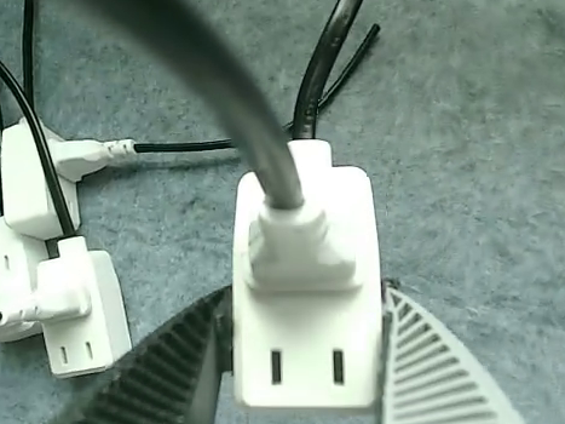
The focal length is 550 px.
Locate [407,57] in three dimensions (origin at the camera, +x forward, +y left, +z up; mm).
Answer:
(229, -52, 64)

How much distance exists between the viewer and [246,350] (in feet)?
0.36

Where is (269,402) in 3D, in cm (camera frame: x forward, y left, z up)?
(10.6, 0.3, -3.7)

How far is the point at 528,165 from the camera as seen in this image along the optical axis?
0.681 ft

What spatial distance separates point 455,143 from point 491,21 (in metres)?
0.05

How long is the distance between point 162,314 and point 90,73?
0.417ft

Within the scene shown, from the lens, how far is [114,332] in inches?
8.78

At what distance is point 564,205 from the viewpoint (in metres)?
0.20

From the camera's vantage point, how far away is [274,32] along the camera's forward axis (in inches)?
9.79

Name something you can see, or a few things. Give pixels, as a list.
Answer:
- white outlet socket (349, 210)
- plug (294, 253)
- black cord (186, 59)

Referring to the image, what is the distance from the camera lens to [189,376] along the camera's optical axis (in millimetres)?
98

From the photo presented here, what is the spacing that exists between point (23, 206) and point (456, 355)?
0.638 ft

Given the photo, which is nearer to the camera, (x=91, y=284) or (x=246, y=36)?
(x=91, y=284)

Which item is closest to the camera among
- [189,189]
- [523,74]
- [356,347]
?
[356,347]

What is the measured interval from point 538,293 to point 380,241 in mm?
59

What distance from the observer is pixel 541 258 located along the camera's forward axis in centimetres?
20.0

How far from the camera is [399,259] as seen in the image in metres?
0.21
